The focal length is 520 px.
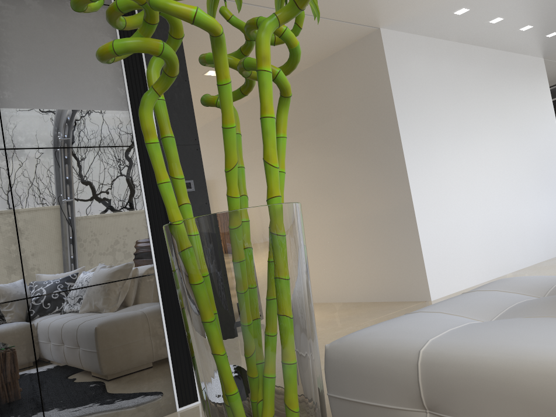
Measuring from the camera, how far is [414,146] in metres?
5.53

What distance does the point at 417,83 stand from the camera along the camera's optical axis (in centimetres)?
574

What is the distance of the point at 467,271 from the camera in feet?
19.0

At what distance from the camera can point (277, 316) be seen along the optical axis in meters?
0.66

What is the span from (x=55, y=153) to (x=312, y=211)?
4.09 meters

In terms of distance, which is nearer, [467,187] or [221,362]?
[221,362]

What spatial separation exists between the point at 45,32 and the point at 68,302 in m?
1.50

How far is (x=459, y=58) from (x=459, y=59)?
18mm

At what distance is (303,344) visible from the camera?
2.24ft

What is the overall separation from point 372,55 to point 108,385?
4.28m

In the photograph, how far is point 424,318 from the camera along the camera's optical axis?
2017 millimetres

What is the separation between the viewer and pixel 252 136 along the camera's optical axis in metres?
7.38

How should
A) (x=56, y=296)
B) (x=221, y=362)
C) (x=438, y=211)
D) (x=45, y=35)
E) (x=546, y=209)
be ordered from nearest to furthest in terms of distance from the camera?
(x=221, y=362)
(x=56, y=296)
(x=45, y=35)
(x=438, y=211)
(x=546, y=209)

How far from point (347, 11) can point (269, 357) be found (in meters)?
4.78

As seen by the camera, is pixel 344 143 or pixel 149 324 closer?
pixel 149 324

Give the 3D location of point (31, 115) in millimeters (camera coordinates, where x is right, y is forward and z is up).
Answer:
(-1321, 2776, 500)

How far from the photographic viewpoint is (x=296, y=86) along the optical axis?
6559 mm

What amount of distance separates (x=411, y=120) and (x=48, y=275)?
4.10m

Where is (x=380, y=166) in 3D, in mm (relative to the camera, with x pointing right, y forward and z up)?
(1117, 5650, 455)

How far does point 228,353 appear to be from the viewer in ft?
2.16

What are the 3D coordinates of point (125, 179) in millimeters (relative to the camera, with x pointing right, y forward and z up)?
(-899, 3046, 170)

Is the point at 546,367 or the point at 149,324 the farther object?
the point at 149,324

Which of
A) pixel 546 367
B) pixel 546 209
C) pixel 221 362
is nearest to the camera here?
pixel 221 362
